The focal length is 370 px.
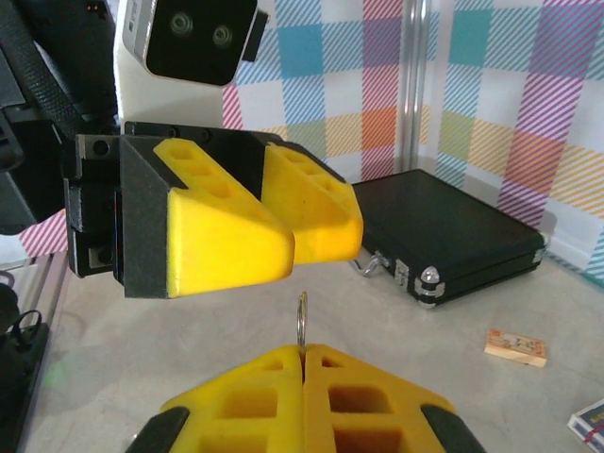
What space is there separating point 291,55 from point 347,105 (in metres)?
0.16

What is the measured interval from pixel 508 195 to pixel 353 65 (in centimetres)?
38.6

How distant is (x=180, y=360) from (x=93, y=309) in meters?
0.19

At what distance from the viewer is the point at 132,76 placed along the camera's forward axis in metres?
0.15

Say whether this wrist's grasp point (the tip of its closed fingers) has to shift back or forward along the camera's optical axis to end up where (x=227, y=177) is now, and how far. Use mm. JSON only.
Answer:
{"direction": "forward", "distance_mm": 30}

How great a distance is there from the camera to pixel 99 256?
6.02 inches

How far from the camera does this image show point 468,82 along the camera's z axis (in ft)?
2.22

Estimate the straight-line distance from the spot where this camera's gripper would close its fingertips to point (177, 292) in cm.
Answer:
4.4

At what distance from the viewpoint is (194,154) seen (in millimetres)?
132

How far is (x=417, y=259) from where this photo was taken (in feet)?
1.59

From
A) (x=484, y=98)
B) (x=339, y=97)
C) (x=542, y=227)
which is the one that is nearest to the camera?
(x=542, y=227)

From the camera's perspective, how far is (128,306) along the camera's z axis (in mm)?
548

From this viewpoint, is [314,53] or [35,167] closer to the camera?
[35,167]

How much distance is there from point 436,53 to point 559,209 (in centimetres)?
38.1

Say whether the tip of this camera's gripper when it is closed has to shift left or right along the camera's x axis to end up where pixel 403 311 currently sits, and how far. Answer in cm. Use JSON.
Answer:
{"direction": "right", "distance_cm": 14.0}

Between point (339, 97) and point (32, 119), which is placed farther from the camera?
point (339, 97)

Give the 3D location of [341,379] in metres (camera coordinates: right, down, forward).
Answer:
(0.009, 0.030, 0.072)

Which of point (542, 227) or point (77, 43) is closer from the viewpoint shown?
point (77, 43)

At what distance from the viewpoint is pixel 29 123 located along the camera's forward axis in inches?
8.36

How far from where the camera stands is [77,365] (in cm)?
45.6

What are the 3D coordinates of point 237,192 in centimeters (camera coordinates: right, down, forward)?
(-1.9, -1.1, 11.7)

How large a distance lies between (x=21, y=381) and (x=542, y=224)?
765 mm

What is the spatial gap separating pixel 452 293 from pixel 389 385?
0.46m

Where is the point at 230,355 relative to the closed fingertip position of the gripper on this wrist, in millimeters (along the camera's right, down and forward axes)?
(-84, 122, 362)

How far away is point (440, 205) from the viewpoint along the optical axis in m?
0.60

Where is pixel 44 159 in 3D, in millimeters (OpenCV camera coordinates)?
(-153, -42, 223)

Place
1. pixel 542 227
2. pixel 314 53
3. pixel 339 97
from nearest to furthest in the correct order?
1. pixel 542 227
2. pixel 314 53
3. pixel 339 97
